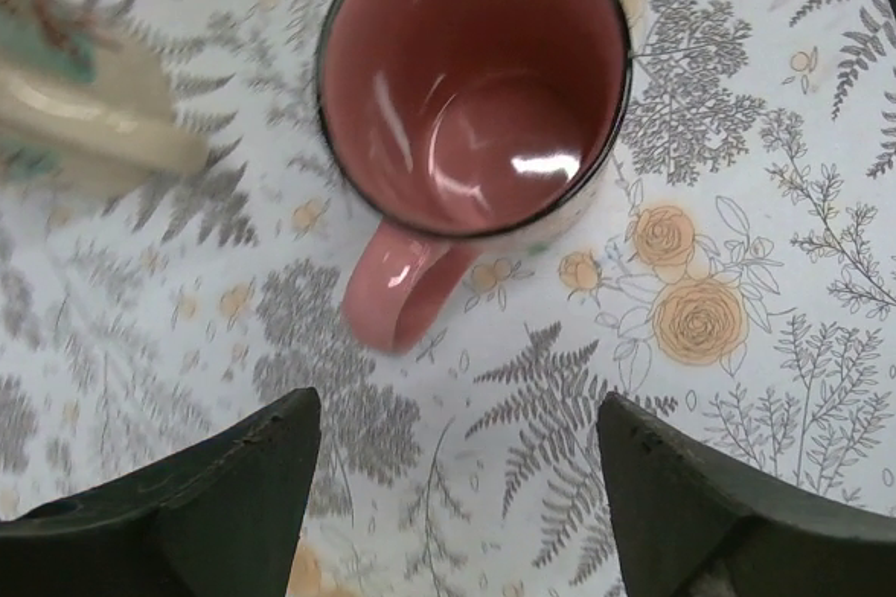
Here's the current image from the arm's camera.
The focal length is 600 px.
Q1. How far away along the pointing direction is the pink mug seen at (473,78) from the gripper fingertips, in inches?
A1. 6.2

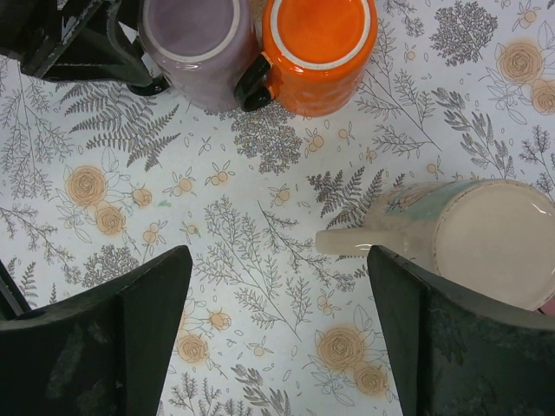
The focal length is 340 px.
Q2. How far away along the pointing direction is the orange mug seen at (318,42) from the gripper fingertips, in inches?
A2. 6.4

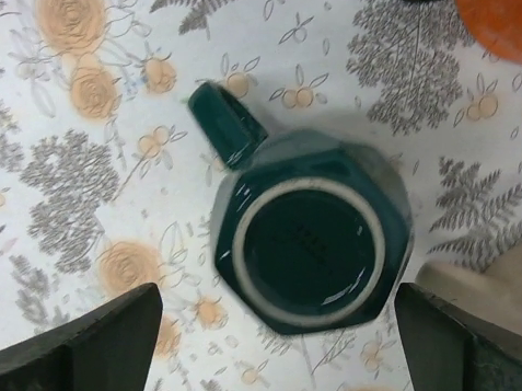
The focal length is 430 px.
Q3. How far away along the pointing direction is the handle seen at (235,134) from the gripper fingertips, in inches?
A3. 2.1

